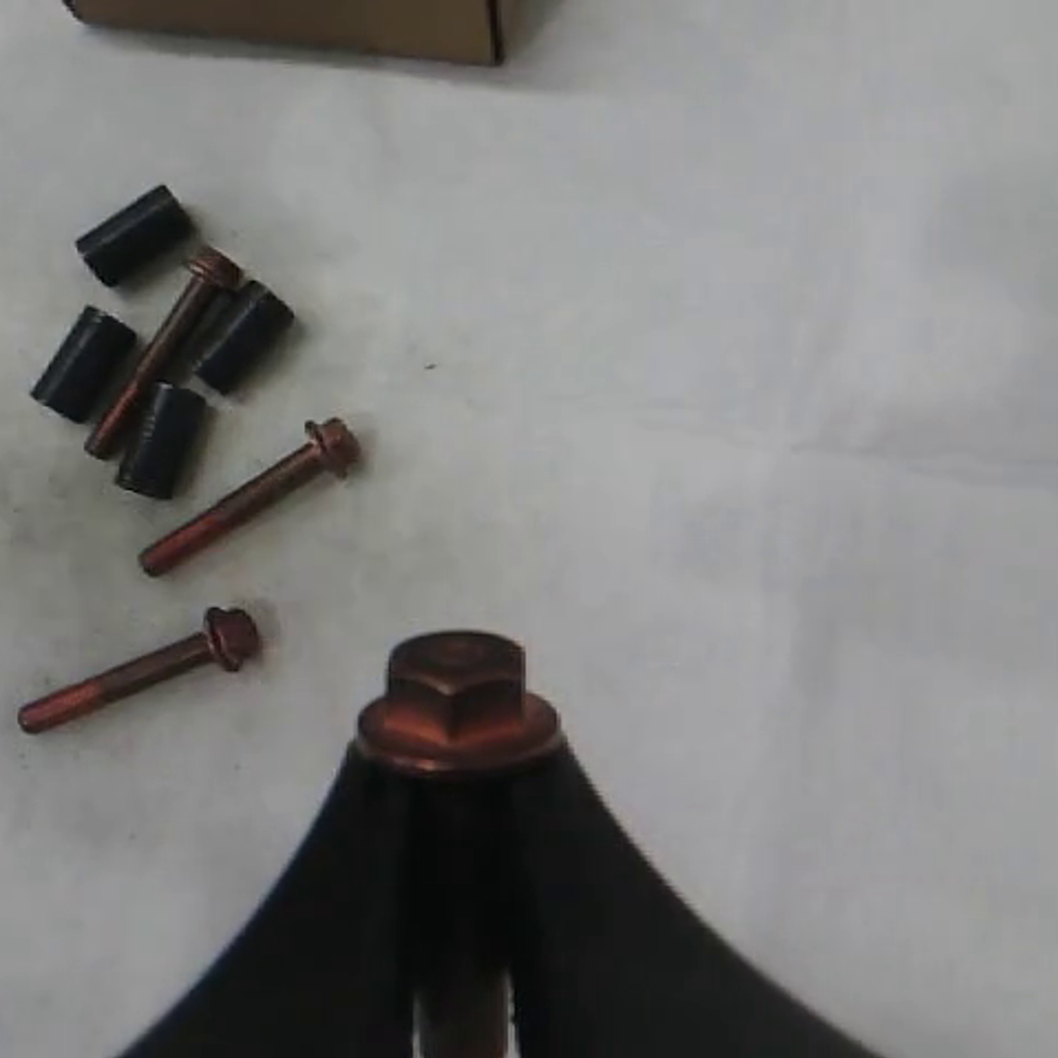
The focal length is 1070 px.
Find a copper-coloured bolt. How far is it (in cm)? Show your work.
Position in the image: (213, 270)
Edge pixels: (86, 445), (226, 257)
Size in the image = √((226 - 86)² + (445 - 257)²) = 234 px
Actual size ≈ 7.1 cm
Distance = focal length · actual size / size in the image = 1070 · 7.1 / 234 = 32.5 cm
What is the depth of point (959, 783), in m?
0.29
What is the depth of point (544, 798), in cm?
9.9
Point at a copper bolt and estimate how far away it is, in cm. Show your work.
Position in the image: (228, 639)
Edge pixels: (56, 728), (253, 624)
Size in the image = √((253 - 56)² + (728 - 624)²) = 223 px
Actual size ≈ 6.6 cm
Distance = focal length · actual size / size in the image = 1070 · 6.6 / 223 = 31.7 cm
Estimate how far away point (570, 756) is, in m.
0.11
